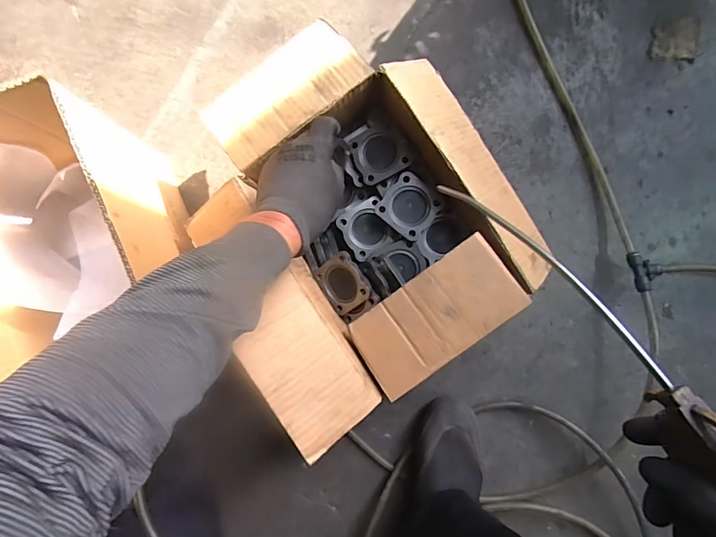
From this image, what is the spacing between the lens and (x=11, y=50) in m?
0.63

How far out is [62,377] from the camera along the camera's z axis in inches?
8.87

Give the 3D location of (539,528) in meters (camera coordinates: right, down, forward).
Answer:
(0.265, 0.379, 0.598)

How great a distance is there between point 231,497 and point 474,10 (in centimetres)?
82.7

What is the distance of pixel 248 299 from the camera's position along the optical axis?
32.8cm

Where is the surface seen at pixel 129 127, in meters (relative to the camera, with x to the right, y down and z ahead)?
(-0.354, -0.218, 0.635)

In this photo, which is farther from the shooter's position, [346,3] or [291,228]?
[346,3]

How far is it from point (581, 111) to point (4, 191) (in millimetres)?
793

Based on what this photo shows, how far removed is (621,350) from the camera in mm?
594

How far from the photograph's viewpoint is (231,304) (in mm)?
314

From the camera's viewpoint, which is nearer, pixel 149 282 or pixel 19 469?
pixel 19 469

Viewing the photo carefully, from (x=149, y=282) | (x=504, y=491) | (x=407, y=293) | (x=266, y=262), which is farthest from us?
(x=504, y=491)

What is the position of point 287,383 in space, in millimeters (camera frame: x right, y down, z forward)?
(-76, 123, 438)

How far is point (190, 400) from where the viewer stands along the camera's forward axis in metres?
0.29

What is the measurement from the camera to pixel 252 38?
62.3 cm

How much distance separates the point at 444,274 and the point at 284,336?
19.3cm

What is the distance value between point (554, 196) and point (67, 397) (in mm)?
630

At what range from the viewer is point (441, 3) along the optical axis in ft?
2.03

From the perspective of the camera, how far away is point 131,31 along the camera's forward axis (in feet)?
2.07

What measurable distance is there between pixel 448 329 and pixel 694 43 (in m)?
0.58

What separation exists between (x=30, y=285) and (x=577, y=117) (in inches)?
30.69

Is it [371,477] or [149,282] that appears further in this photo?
[371,477]

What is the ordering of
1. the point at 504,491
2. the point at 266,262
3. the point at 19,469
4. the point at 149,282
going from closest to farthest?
the point at 19,469 → the point at 149,282 → the point at 266,262 → the point at 504,491
